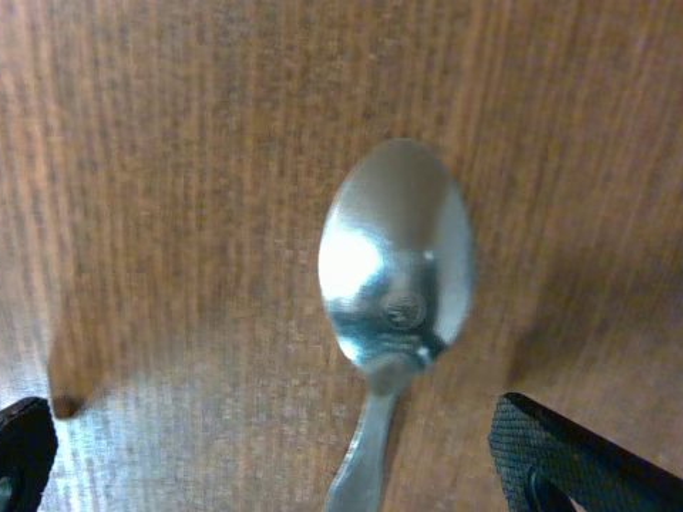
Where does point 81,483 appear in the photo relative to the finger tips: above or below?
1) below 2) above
1
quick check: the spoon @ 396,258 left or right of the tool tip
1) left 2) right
2
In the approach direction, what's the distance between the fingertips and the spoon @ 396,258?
6 millimetres
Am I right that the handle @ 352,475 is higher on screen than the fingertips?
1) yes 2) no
2
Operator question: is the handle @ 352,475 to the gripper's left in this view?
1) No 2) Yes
1
